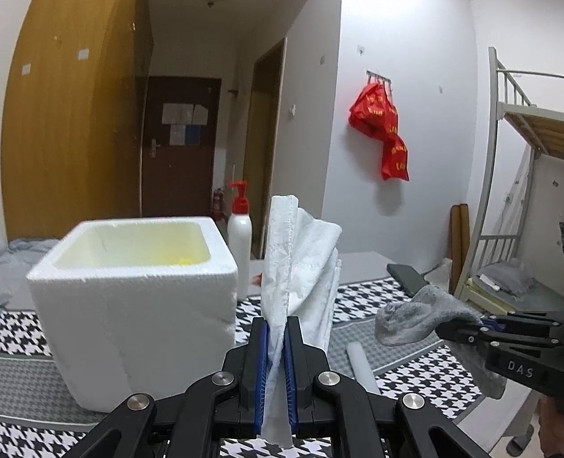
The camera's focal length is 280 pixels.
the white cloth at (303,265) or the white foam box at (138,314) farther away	the white foam box
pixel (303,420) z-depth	6.2 centimetres
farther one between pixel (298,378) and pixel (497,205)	pixel (497,205)
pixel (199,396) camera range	6.5 centimetres
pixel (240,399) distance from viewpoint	7.0 centimetres
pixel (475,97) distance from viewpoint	187.6 centimetres
